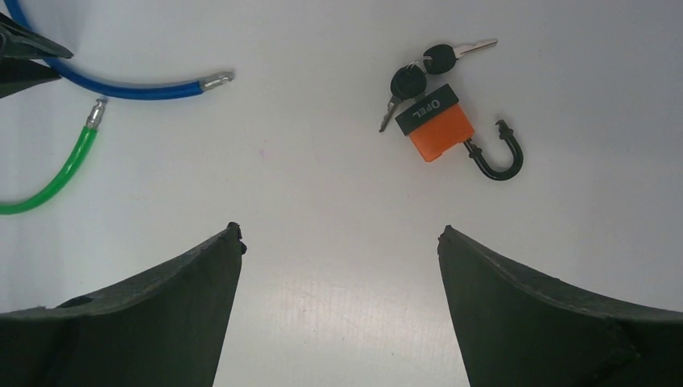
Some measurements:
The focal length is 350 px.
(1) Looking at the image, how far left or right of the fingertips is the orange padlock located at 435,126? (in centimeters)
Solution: 6.8 centimeters to the right
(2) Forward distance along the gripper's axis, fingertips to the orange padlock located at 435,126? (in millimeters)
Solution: 116 millimeters
